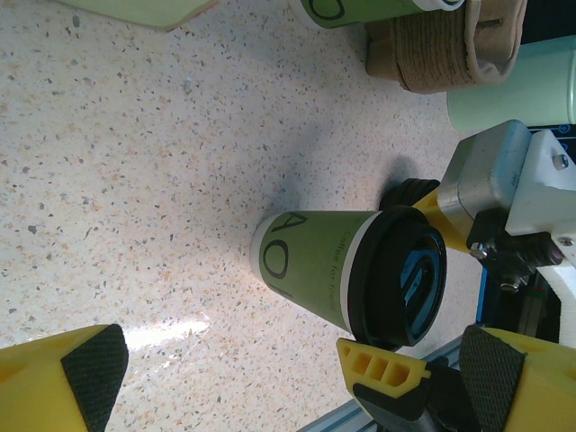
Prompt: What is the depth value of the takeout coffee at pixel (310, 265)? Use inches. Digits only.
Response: 8.3

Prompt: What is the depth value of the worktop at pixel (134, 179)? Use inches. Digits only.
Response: 7.9

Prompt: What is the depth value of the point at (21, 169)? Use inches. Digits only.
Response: 6.5

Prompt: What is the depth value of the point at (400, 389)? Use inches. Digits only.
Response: 5.9

